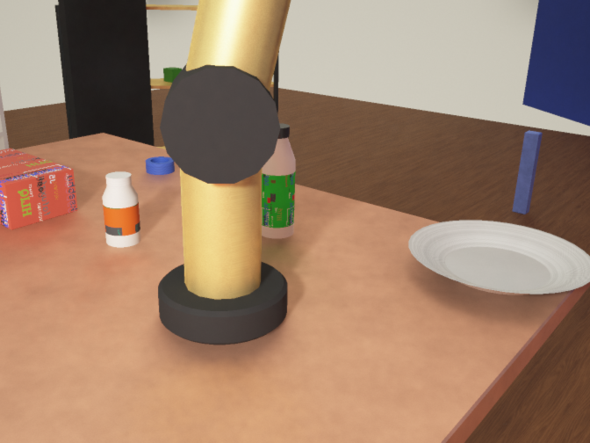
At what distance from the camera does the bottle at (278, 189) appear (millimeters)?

783

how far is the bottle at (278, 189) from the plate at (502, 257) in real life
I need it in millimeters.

288

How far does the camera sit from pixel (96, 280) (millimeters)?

683

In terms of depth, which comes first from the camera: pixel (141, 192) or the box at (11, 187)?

box at (11, 187)

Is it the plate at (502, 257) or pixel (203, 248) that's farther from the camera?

plate at (502, 257)

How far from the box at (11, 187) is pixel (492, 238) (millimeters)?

623

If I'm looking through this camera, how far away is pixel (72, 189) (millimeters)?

870

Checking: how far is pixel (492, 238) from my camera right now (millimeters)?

799

